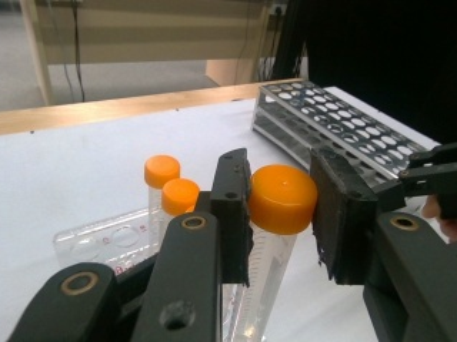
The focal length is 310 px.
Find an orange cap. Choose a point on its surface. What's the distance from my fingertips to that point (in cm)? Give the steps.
Where the fingertips would meet: pixel (275, 188), depth ≈ 11.2 cm
Orange cap: pixel (162, 166), depth ≈ 18.2 cm
Forward = object depth - fingertip depth = 18.2 - 11.2 = 7.0 cm
Right of the fingertips ≈ -6.0 cm
Down from the fingertips ≈ -0.9 cm
Distance = sqrt(forward^2 + right^2 + down^2) = sqrt(7.0^2 + (-6.0)^2 + (-0.9)^2) = 9.3 cm
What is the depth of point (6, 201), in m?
0.290
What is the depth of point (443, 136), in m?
1.078
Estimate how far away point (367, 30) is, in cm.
127.7
